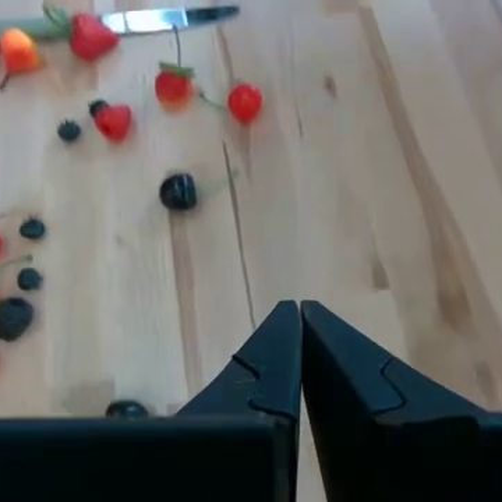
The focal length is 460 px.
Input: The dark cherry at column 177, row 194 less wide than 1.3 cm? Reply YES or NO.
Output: NO
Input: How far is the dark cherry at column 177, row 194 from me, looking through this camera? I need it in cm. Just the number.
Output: 29.1
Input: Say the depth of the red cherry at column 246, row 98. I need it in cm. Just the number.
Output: 30.9
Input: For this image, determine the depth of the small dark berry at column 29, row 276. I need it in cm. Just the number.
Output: 28.8
